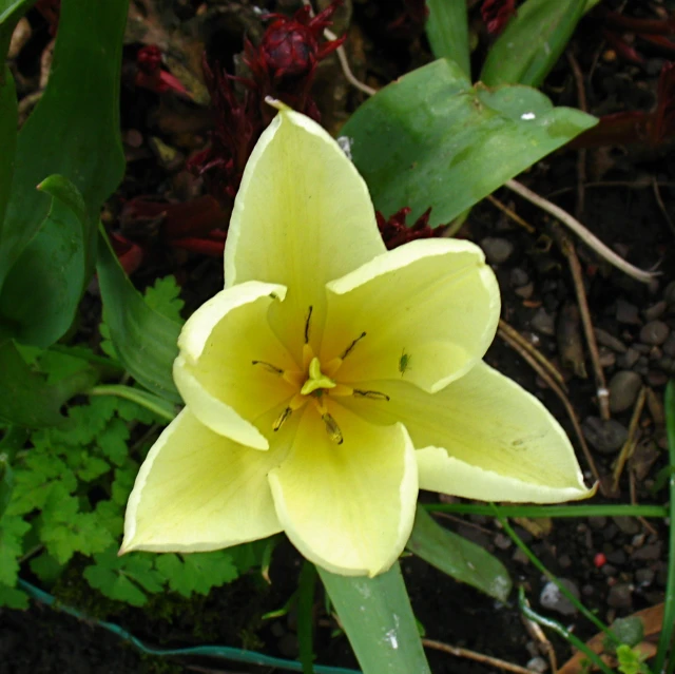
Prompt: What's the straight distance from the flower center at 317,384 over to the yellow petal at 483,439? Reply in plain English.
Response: Approximately 0.036 meters.

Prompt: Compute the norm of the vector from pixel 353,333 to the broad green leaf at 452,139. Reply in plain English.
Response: Somewhere around 0.065 meters.

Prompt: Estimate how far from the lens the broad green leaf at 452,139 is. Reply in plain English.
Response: Depth: 0.293 meters.

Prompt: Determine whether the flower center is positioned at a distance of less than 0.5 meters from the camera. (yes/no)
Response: Yes.

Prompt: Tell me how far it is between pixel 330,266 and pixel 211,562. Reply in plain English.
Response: Straight line: 0.114 meters.

